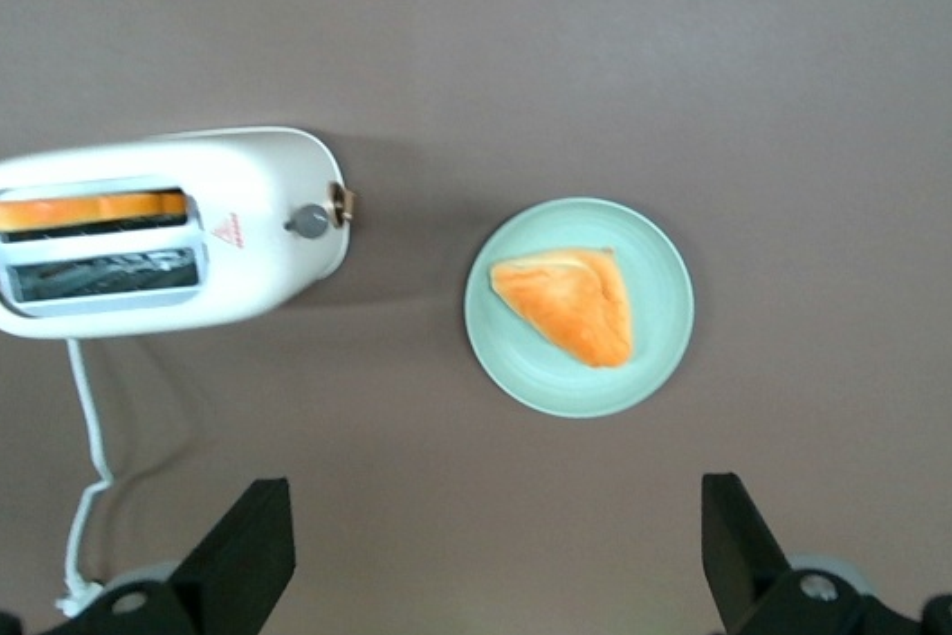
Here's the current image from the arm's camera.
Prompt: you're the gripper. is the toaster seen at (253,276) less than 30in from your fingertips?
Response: Yep

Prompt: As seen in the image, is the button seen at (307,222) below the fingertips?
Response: Nope.

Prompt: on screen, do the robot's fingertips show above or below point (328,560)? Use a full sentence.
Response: In the 2D image, the robot's fingertips are above point (328,560).

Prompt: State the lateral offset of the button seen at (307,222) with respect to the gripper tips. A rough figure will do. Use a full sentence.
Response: To be in line with the button seen at (307,222), the fingertips should slide 16cm to the left.

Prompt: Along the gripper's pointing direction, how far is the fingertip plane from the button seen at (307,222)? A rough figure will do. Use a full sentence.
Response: The approach-axis offset between the TCP and the button seen at (307,222) is 32cm.

